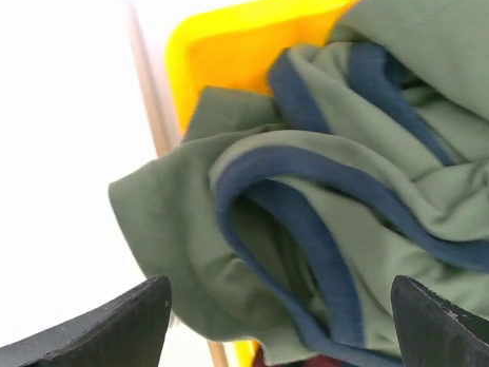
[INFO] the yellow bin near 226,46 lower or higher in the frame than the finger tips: higher
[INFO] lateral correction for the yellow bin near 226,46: left
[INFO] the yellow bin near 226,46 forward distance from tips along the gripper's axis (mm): 106
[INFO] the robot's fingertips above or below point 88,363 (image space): above
